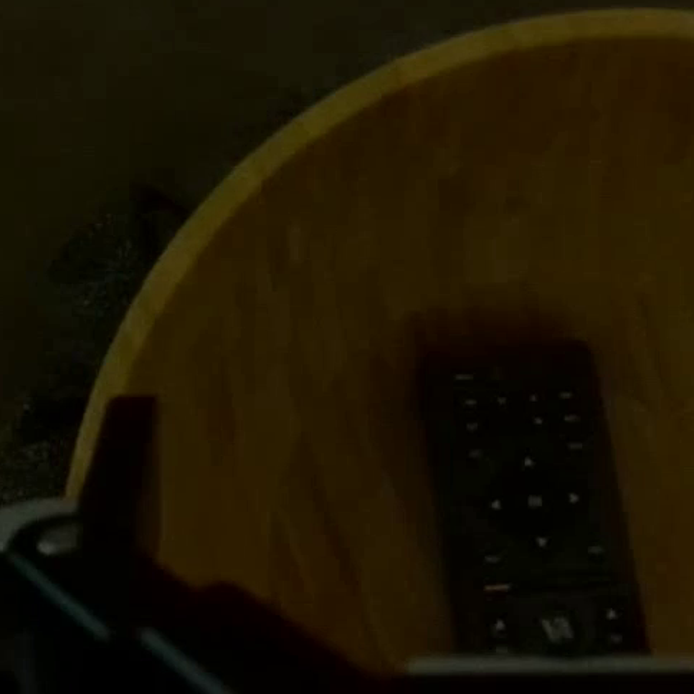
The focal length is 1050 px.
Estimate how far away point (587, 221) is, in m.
0.312
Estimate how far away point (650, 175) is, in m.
0.296
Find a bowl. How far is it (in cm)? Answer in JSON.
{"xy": [617, 26], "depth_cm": 24.9}
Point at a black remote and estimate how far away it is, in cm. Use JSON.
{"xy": [531, 495], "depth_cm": 32.5}
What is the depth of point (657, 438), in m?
0.349
